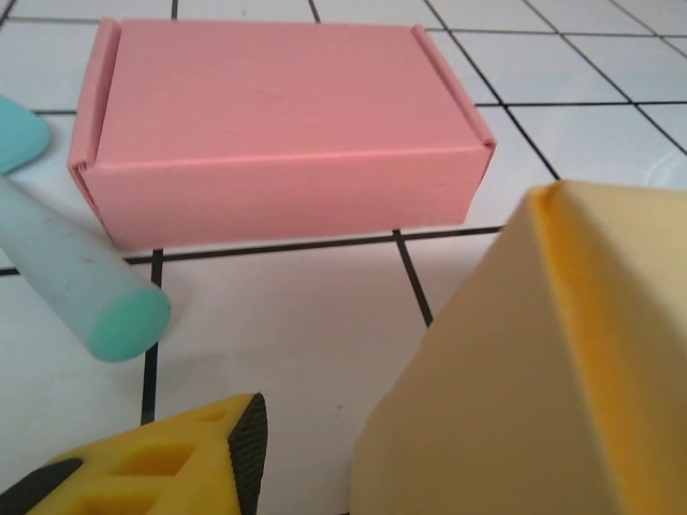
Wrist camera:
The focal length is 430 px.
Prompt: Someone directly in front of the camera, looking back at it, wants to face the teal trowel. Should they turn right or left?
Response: right

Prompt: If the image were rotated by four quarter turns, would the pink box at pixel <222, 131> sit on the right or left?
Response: left

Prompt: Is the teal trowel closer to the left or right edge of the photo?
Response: left

